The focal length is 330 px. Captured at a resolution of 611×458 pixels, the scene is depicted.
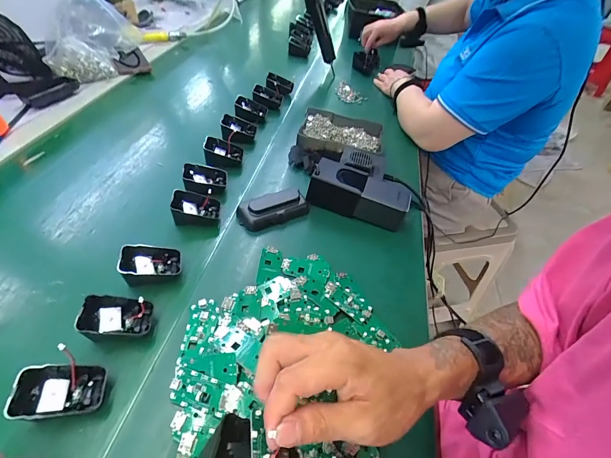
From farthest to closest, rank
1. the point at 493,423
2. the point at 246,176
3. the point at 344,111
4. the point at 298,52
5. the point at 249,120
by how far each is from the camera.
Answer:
the point at 298,52
the point at 344,111
the point at 249,120
the point at 246,176
the point at 493,423

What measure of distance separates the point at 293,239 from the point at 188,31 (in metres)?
0.87

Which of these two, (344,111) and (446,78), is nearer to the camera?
(446,78)

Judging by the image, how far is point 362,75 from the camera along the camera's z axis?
0.97 metres

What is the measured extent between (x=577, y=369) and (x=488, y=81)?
537 millimetres

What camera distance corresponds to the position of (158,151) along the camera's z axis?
0.60 meters

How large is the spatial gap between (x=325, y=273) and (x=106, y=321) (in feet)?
0.85

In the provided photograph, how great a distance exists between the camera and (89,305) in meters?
0.35

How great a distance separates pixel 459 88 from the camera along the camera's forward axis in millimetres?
646

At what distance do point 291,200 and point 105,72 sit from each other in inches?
24.24

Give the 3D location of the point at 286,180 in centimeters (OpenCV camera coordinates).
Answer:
(-3.4, -8.7, 58.2)

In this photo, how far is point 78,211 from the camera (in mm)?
488

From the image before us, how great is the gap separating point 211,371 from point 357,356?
0.17 m

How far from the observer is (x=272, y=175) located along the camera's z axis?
577mm

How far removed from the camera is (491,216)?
37.94 inches

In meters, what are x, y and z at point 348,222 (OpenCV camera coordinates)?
(0.069, -0.010, 0.528)

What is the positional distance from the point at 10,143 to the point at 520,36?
94.5 cm

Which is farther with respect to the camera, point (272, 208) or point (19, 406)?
point (272, 208)

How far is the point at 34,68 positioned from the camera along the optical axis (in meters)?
0.74

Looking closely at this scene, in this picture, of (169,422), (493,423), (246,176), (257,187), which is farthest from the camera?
(246,176)

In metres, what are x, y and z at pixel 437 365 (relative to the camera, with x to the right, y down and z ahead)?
(0.107, 0.111, 0.264)

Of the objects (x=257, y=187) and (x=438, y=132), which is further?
(x=438, y=132)

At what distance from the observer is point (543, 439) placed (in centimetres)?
28.4
